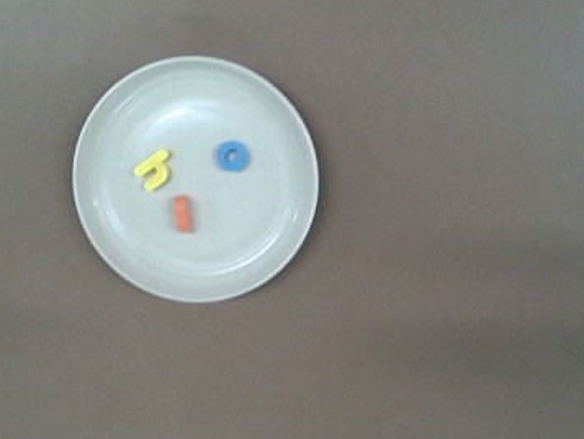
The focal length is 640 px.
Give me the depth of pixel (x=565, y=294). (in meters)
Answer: Approximately 0.551 meters
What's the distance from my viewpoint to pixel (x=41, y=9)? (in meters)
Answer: Approximately 0.507 meters
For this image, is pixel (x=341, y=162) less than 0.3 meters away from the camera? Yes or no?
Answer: No
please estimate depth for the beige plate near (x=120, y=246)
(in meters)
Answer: Approximately 0.532 meters
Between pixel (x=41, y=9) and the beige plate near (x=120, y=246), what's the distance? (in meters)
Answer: Approximately 0.204 meters
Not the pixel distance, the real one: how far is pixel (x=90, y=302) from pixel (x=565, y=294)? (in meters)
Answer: Approximately 0.414 meters
